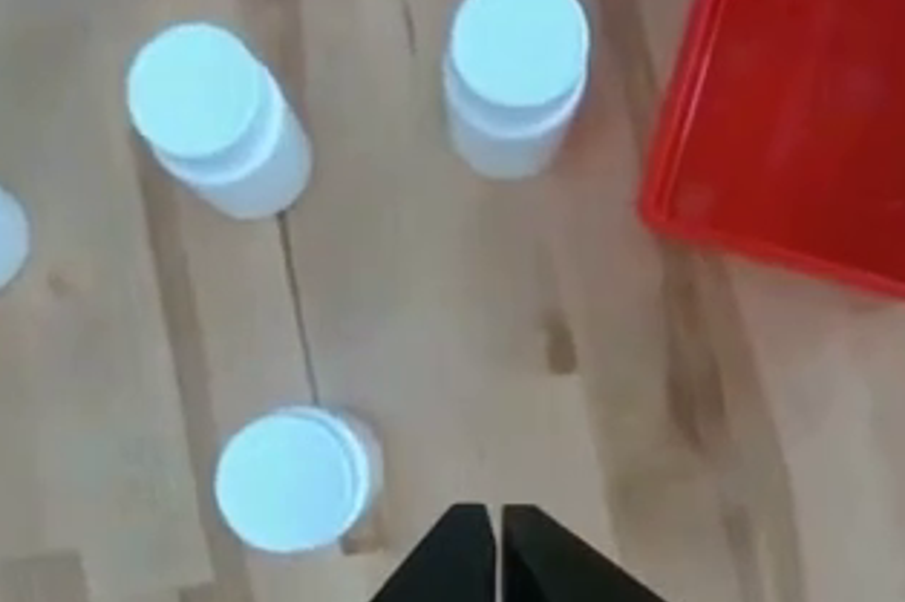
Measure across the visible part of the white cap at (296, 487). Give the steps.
True size ≈ 3.6 cm
Edges: (296, 410), (296, 551)
Size in pixels = 551 − 410 = 141 px
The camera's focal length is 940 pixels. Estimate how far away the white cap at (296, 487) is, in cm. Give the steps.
Distance = focal length × true size / size in pixels = 940 × 3.6 / 141 = 24.0 cm
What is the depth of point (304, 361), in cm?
31.2
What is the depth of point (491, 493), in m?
0.308
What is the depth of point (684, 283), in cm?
30.7
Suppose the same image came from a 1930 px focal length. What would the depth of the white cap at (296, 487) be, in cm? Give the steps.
Distance = focal length × true size / size in pixels = 1930 × 3.6 / 141 = 49.3 cm
